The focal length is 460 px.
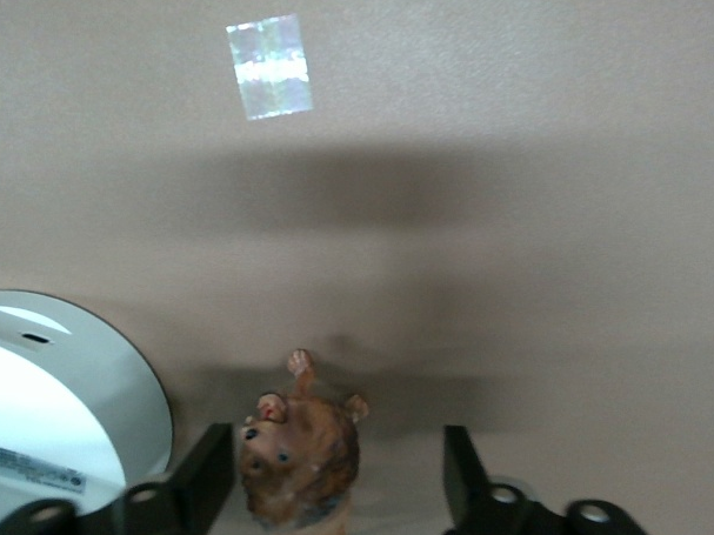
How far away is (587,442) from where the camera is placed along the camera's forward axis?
0.190m

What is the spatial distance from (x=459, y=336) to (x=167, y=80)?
0.467ft

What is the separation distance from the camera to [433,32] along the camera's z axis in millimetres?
148

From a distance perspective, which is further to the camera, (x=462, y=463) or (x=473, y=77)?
(x=473, y=77)

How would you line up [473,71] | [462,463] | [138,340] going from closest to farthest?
[462,463] < [473,71] < [138,340]

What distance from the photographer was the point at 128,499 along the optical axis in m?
0.109

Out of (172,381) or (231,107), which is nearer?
(231,107)

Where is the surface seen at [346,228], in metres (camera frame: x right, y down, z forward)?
(-0.004, -0.014, 0.170)

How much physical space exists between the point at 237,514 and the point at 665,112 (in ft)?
0.795

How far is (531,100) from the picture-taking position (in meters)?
0.152

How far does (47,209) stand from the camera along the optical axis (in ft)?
0.578

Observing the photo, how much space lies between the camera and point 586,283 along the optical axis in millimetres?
169

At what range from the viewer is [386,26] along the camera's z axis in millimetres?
148

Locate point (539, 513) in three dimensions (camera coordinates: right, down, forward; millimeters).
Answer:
(44, 60, 109)

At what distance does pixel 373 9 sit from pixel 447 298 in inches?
4.08

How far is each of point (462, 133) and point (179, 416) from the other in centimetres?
16.7

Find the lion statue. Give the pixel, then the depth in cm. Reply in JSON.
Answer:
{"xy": [297, 455], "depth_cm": 12.6}

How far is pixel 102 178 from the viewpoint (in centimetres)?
17.1
